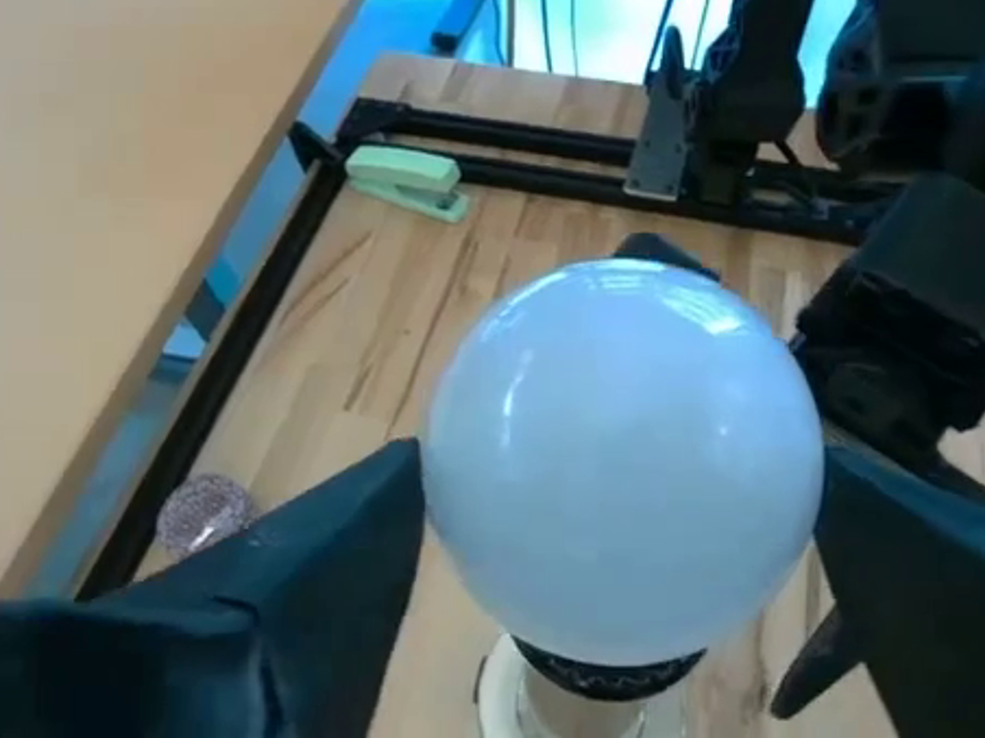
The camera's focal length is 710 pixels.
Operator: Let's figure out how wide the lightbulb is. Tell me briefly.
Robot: It measures about 5.5 centimetres.
